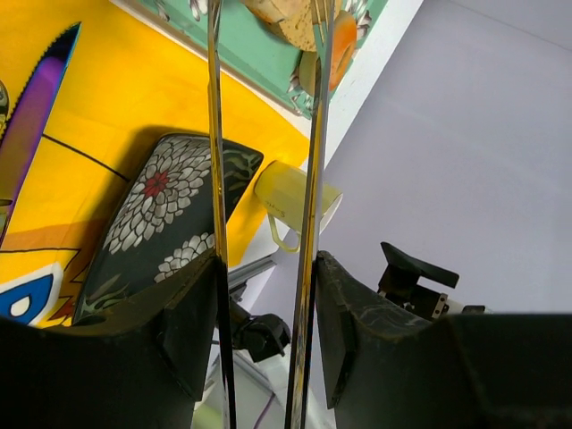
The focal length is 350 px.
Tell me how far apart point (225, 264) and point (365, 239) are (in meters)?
0.786

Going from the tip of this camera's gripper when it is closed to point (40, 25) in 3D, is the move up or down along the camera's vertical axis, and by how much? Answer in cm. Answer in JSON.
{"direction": "up", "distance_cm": 10.7}

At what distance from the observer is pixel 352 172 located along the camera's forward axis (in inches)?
34.81

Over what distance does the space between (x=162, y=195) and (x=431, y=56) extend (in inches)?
29.72

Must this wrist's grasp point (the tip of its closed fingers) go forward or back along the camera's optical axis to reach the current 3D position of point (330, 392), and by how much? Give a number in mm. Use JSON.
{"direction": "back", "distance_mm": 48}

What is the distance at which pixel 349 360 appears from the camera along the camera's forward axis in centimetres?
7.5

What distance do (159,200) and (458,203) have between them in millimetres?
724

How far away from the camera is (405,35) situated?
0.816 meters

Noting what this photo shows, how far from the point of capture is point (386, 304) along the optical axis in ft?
0.288

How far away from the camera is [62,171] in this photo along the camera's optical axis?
0.717 feet

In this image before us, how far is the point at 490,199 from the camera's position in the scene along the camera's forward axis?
79.2 centimetres

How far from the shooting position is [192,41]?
0.249 m

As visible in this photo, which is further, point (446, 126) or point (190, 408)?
point (446, 126)

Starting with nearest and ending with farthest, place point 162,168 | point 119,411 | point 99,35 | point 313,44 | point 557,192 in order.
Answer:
point 119,411
point 99,35
point 162,168
point 313,44
point 557,192

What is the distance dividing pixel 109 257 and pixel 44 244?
63mm

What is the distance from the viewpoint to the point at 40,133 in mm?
193

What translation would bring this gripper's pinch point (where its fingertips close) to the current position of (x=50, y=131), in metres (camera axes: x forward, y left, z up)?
(0.048, 0.125, 0.066)

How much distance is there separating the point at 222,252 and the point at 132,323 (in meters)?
0.073

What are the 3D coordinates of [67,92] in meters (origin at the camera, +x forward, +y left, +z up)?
(0.193, 0.118, 0.070)

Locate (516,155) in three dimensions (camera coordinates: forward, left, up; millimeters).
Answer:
(768, -524, 139)

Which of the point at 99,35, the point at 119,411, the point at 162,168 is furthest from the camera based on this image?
the point at 162,168

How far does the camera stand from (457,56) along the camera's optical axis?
2.582ft

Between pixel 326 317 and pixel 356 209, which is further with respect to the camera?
pixel 356 209

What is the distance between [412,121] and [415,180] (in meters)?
0.140

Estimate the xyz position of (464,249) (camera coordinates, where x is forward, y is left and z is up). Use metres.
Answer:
(0.819, -0.435, -0.075)

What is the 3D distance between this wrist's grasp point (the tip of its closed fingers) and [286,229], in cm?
68.5
